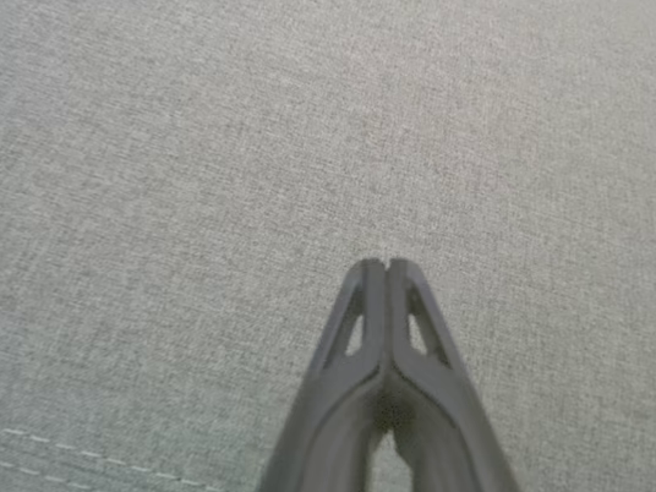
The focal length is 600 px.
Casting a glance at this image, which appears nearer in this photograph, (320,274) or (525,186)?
(320,274)

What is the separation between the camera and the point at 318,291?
0.18 m

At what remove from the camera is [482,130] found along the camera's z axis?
0.779 ft

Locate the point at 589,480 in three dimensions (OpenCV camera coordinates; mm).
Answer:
(79, 71, 175)

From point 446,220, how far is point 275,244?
61 millimetres

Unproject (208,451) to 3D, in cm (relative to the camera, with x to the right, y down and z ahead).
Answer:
(-3.1, 5.4, 16.4)

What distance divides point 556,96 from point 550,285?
10.7 cm

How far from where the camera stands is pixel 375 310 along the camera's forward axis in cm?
8.9

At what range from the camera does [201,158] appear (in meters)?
0.20

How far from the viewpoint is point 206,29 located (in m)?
0.24

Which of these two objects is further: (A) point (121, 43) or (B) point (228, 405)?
(A) point (121, 43)

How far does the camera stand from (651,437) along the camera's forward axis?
0.599ft

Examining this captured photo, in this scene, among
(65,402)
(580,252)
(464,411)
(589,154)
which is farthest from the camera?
(589,154)

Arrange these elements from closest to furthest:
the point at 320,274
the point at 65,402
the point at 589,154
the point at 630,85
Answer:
the point at 65,402 → the point at 320,274 → the point at 589,154 → the point at 630,85

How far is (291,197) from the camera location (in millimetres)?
200

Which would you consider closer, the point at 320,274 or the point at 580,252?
the point at 320,274

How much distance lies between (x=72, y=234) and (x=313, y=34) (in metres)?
0.13

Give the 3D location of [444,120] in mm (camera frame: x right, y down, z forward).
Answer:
(47, -50, 236)

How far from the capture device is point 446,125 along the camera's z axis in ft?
0.77

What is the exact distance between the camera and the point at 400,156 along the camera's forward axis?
0.720 ft

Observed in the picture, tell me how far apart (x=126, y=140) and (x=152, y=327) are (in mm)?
66

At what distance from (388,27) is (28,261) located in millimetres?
178

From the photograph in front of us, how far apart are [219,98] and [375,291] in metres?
0.15
